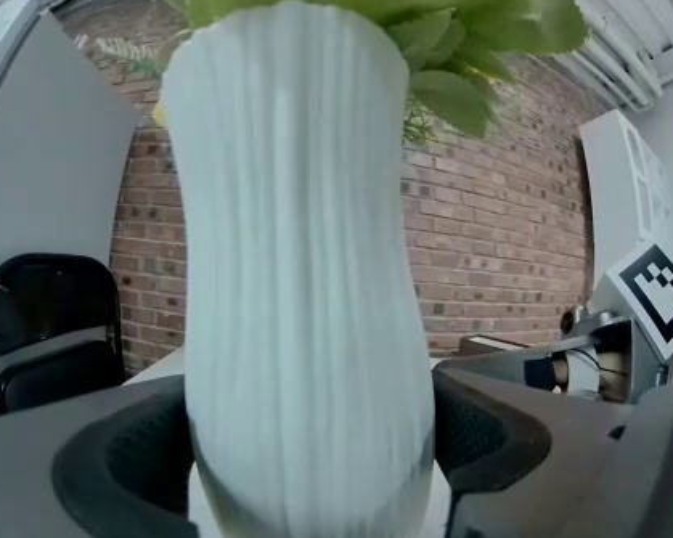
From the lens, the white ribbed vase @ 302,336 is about 5 centimeters away.
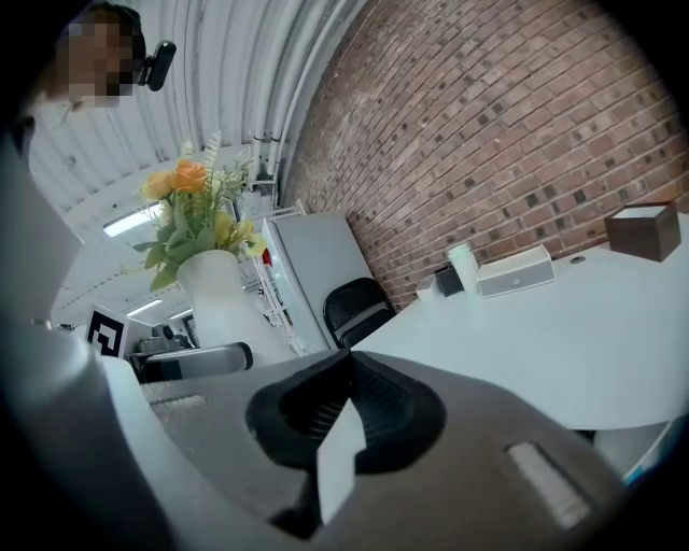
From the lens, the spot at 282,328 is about 204 centimeters away.
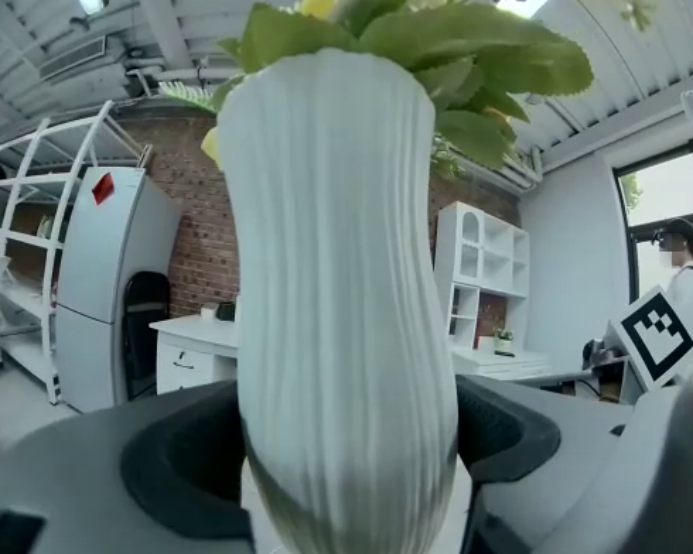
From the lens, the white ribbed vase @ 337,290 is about 5 centimeters away.
